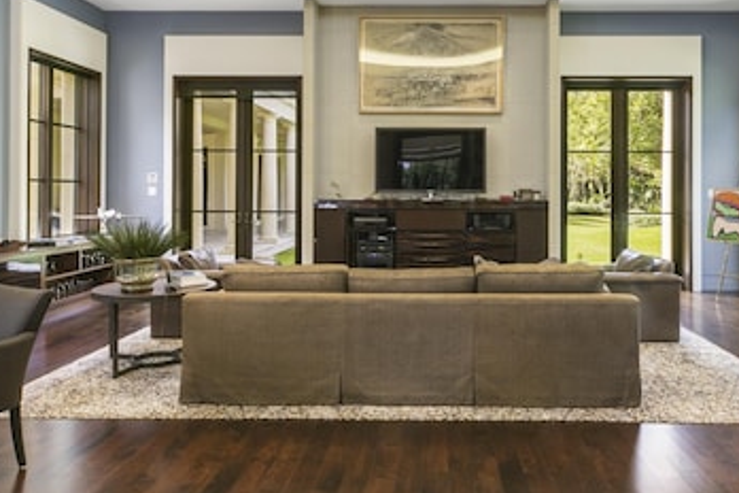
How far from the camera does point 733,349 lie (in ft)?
17.1

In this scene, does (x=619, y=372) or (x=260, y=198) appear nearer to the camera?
(x=619, y=372)

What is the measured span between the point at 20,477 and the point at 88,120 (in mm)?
6265

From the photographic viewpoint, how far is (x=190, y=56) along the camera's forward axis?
862 centimetres

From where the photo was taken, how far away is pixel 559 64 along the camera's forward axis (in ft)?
25.7

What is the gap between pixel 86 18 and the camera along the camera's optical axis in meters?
8.23

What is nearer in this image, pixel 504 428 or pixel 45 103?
pixel 504 428

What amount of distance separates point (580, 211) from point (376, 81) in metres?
3.22

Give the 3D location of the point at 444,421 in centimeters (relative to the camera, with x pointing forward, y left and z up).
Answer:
(379, -45, -100)

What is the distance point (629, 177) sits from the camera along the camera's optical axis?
27.3 feet

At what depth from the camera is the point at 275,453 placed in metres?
3.44

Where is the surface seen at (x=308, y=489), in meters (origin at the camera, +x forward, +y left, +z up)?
(3.05, 0.26, -1.08)

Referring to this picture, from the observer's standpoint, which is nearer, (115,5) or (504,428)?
(504,428)

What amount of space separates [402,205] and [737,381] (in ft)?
14.5

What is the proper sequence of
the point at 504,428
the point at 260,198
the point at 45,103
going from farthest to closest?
the point at 260,198, the point at 45,103, the point at 504,428

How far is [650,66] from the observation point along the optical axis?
790 cm

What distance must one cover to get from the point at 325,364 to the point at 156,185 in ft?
18.5

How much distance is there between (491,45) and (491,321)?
5.16 metres

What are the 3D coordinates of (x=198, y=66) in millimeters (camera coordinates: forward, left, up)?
(8636, 2264, 2429)

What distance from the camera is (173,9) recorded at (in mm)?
8570

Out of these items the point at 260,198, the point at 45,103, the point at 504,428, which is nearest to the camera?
the point at 504,428

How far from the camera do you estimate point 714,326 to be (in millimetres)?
6054

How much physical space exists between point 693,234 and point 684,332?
2.78m
